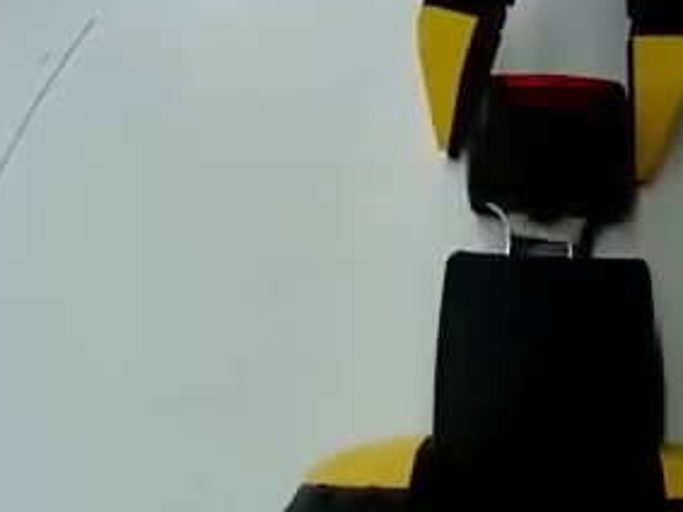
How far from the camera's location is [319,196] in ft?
0.598

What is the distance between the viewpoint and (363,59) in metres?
0.211

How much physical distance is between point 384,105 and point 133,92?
15.5cm

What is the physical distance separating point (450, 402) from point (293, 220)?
0.099 meters

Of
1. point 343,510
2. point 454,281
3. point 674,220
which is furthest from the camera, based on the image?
point 674,220

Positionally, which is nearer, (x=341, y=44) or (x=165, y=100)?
(x=341, y=44)

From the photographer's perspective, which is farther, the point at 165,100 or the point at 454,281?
the point at 165,100

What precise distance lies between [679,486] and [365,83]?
18.1 centimetres

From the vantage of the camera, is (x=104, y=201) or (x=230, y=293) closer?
(x=230, y=293)

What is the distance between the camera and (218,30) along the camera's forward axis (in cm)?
26.2

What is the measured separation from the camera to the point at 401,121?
0.613ft

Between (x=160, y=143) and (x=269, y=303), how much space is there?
10.8 centimetres

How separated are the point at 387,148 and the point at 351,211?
2.8cm

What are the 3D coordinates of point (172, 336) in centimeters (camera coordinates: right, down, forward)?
(-6.3, 2.9, 17.7)

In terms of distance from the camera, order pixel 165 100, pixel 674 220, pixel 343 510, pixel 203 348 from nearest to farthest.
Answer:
pixel 343 510 → pixel 674 220 → pixel 203 348 → pixel 165 100

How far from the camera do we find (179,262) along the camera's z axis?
191mm

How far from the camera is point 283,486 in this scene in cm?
14.1

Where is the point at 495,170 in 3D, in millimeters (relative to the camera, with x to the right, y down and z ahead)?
(44, -24, 139)

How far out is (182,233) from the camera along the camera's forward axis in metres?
0.197

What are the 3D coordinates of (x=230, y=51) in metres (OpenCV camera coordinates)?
(-0.063, -0.100, 0.247)

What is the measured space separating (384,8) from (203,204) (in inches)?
4.89

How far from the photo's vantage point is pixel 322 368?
0.153 meters

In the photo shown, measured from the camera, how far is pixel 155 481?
155 mm
